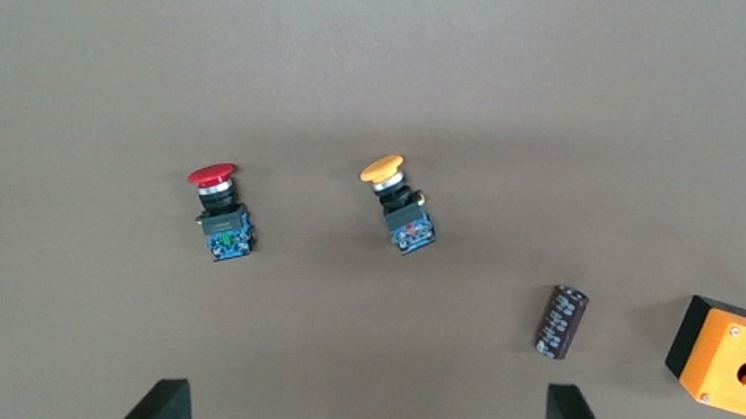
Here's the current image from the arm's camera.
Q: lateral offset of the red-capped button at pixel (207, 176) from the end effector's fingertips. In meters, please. Left 0.157 m.
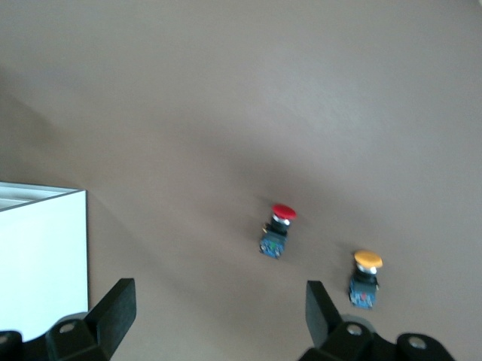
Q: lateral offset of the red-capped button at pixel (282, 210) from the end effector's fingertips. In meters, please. Right 0.073 m.
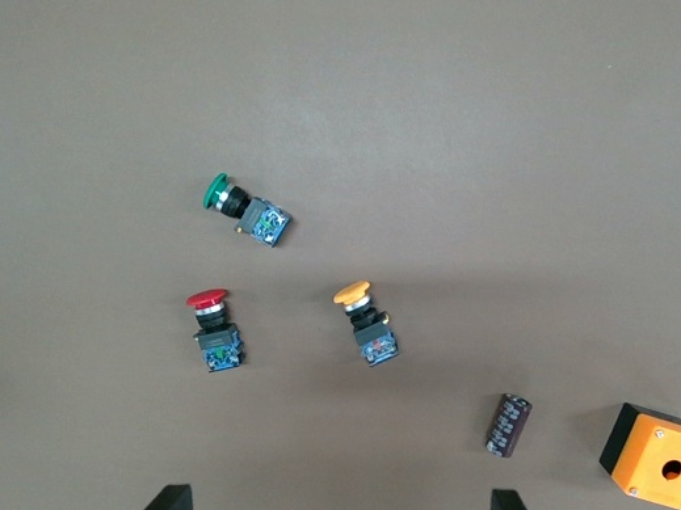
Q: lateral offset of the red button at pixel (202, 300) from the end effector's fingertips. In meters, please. Left 0.157 m.
